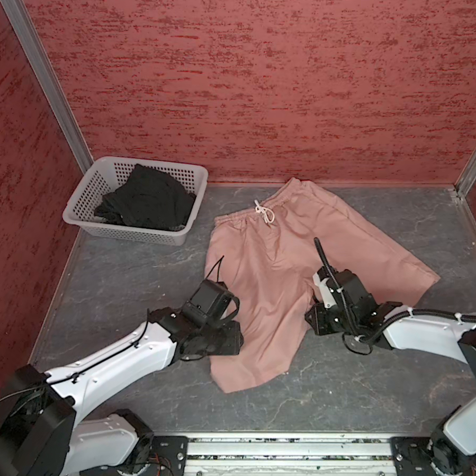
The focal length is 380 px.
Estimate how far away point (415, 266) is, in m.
1.03
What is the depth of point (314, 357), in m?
0.89
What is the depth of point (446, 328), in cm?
54.3
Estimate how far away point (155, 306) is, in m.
0.96
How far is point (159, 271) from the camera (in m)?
1.03
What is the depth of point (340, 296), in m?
0.73
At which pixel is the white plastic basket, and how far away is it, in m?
(82, 207), 1.081 m
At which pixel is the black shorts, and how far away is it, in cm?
(137, 201), 108.0 cm
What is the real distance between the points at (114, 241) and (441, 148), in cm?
100.4
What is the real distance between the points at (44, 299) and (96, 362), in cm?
60.9
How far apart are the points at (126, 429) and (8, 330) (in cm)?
41.5
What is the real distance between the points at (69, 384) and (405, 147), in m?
1.05
